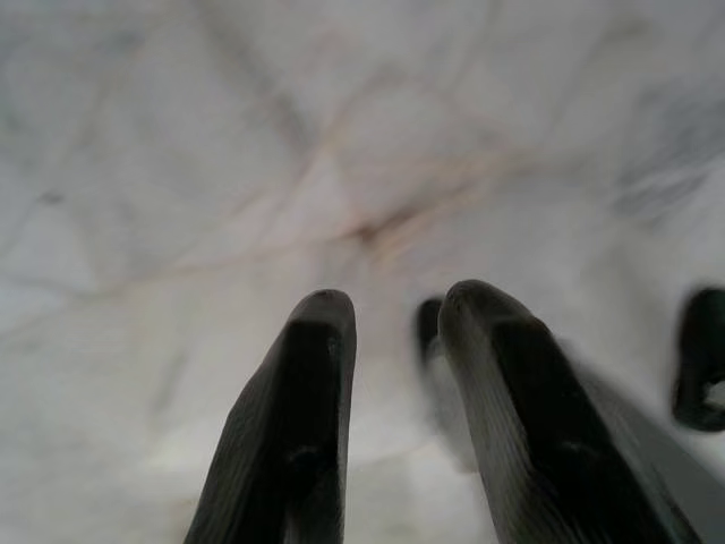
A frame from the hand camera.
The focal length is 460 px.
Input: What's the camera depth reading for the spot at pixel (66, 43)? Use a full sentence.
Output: In camera coordinates, the spot at pixel (66, 43) has a depth of 82.1 centimetres.
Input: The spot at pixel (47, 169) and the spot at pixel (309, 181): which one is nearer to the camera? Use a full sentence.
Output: The nearer to the camera, of the spot at pixel (47, 169) and the spot at pixel (309, 181), is the spot at pixel (309, 181).
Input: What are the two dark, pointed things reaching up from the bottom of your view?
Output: They are the two fingers of my gripper.
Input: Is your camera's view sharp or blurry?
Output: Blurry and soft
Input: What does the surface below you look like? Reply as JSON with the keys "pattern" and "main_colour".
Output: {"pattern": "marble-like veins", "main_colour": "pale grey-white"}
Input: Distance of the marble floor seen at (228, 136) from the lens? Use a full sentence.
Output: From where the picture was taken, the marble floor seen at (228, 136) is about 73.5 centimetres away.
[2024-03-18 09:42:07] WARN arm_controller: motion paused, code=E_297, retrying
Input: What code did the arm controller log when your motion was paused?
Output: E_297
